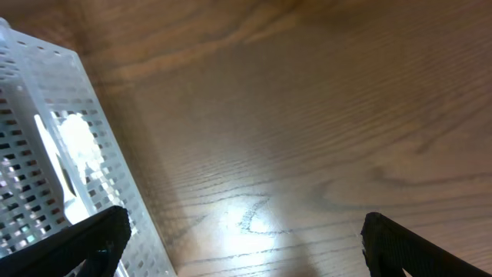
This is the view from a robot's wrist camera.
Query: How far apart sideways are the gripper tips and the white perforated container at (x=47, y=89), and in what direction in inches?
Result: That's 7.0 inches left.
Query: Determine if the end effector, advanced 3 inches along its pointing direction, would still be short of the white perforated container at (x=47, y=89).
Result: yes
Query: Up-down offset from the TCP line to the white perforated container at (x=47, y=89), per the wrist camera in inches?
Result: Jog 0.7 inches up.
